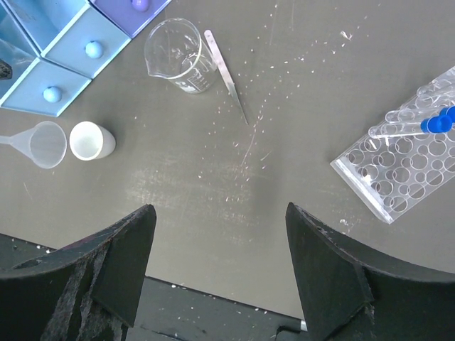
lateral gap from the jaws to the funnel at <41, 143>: left: 251mm
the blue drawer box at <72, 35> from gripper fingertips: 266mm
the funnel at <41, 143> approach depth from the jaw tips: 195mm
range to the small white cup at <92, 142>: 322mm
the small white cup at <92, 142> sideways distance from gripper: left: 152mm
